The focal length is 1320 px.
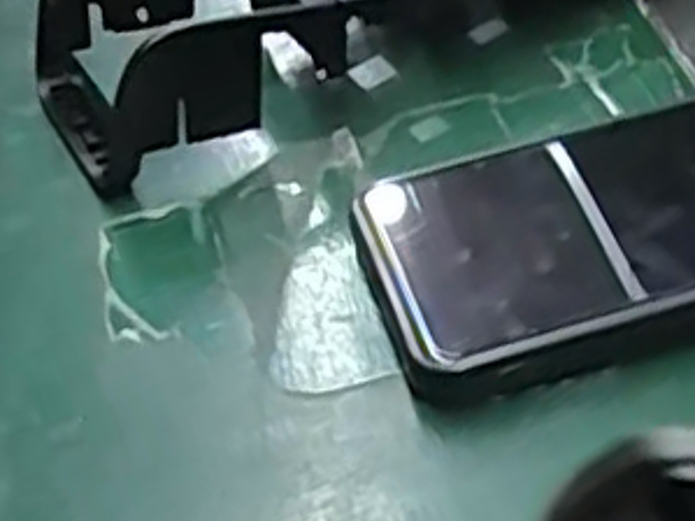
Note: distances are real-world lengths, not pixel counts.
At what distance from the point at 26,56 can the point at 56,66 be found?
26 millimetres

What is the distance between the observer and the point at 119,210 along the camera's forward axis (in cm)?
38.7

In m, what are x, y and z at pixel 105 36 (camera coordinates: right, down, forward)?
(-0.081, -0.076, 0.450)

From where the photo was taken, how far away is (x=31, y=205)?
0.40m

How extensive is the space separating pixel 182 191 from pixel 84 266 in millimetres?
39

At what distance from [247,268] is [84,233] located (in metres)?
0.05

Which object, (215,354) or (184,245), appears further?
(184,245)

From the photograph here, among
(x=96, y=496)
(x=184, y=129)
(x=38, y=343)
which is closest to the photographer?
(x=96, y=496)

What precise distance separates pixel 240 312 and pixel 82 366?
41 millimetres

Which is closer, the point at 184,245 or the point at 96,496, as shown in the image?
the point at 96,496

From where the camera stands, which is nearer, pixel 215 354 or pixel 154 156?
pixel 215 354

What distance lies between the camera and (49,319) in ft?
1.16

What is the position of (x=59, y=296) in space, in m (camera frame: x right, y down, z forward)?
(-0.077, 0.009, 0.360)

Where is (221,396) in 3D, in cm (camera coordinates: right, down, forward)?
(-3.0, 3.2, 31.9)

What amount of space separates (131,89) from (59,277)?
59mm

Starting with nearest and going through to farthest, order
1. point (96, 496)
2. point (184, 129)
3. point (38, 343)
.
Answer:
point (96, 496), point (38, 343), point (184, 129)

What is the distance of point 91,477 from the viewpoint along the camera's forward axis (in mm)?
308

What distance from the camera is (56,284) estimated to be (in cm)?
36.5

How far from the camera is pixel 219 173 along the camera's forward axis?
39.5cm

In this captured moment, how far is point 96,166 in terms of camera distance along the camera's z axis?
0.40m

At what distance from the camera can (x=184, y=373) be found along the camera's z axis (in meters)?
0.33

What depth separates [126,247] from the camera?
376mm
